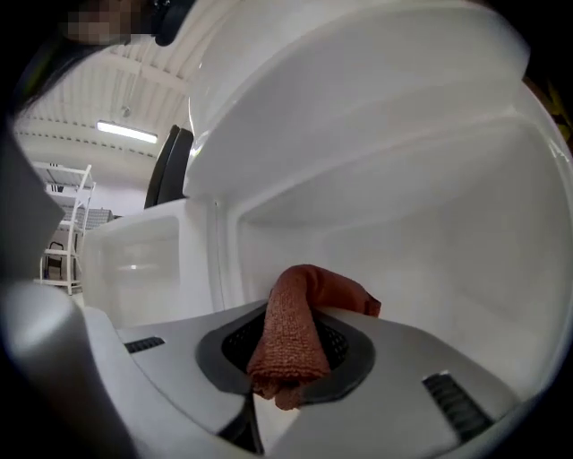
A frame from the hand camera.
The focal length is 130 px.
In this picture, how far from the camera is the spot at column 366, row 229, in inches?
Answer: ~7 inches
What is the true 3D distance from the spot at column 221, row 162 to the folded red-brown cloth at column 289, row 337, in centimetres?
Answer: ~11 centimetres
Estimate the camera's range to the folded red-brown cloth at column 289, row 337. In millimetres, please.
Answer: ~55 millimetres
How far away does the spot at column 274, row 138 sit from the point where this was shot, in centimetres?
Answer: ~7 centimetres
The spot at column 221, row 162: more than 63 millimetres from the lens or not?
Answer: yes
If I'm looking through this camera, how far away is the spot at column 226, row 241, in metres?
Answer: ~0.11 metres
